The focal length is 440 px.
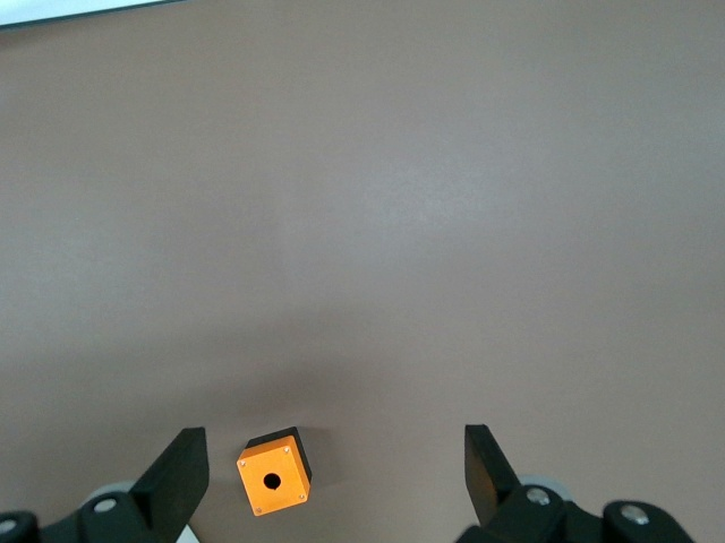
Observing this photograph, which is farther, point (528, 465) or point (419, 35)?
point (528, 465)

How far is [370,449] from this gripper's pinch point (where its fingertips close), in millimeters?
496

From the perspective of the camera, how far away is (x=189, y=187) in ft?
1.945

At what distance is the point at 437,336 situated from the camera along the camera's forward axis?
611mm

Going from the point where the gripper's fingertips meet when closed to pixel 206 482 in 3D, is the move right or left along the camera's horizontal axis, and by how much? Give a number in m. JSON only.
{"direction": "left", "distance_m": 0.045}

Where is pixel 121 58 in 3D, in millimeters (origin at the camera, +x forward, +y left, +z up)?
(579, 325, 288)

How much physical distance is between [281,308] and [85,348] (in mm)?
280

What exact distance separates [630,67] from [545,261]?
0.287 meters

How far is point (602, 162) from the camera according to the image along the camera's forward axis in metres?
0.598

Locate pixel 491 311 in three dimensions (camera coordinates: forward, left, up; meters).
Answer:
(0.610, -0.175, -0.053)

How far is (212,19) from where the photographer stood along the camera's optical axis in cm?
57.7

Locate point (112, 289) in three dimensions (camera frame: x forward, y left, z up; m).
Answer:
(0.601, 0.348, -0.022)

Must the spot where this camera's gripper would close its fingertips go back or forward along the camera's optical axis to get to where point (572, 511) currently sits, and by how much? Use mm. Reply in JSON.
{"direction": "back", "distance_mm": 60}

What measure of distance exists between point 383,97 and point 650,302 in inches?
18.46

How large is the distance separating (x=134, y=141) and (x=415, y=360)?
19.12 inches

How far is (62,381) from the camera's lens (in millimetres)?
608

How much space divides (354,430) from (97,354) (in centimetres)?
37.3

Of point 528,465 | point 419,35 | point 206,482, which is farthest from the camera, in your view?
point 528,465

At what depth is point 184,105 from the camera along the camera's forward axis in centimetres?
58.5

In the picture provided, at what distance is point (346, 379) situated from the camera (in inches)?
24.17

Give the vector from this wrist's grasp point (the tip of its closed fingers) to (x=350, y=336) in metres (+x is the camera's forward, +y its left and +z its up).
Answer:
(0.446, 0.009, -0.028)

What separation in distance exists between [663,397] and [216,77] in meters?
0.765

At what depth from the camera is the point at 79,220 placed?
593 millimetres

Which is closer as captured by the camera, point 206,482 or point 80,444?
point 206,482

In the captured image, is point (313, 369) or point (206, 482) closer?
point (206, 482)

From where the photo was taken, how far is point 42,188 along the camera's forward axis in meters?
0.589

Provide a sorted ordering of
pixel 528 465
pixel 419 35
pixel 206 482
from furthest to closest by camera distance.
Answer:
pixel 528 465, pixel 419 35, pixel 206 482
